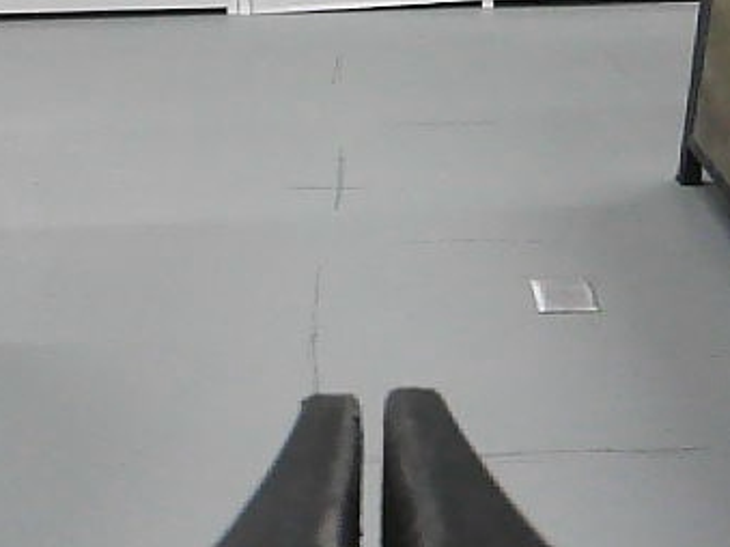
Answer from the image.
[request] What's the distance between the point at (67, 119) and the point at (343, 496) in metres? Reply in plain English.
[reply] The point at (67, 119) and the point at (343, 496) are 3.03 m apart.
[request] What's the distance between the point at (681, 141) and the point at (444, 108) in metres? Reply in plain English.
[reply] The point at (681, 141) and the point at (444, 108) are 0.73 m apart.
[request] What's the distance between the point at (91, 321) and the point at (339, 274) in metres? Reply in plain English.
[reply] The point at (91, 321) and the point at (339, 274) are 0.49 m apart.
